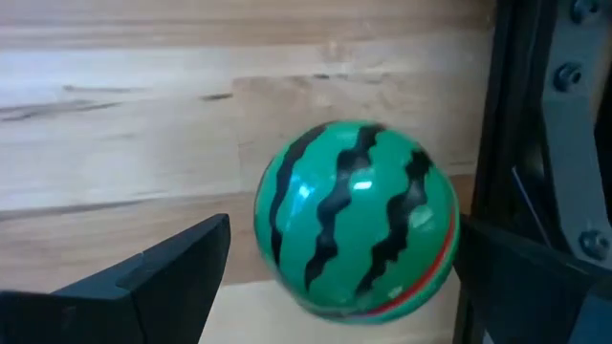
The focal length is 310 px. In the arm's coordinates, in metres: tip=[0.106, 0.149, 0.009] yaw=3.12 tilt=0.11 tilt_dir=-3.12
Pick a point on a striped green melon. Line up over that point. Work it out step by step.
Striped green melon: pixel (358, 220)
Going straight down, the gripper lands at: (343, 226)
Error right in the image ≈ -0.003 m
Error up in the image ≈ 0.020 m
Image right, in the arm's axes = (cos(yaw), sin(yaw)) = (cos(3.12), sin(3.12)) = (-1.000, 0.022)
Image up, in the arm's axes = (-sin(yaw), cos(yaw)) = (-0.022, -1.000)
Move = error right × image right + error up × image up = -0.003 × (-1.000, 0.022) + 0.020 × (-0.022, -1.000) = (0.003, -0.020) m
New position = tip + move = (0.106, 0.149) + (0.003, -0.020) = (0.109, 0.129) m
Length of the move = √(0.003² + (-0.020)²) = 0.02022 m
Lined up already (within 0.02 m)? 0.02022 ≥ 0.02, so no
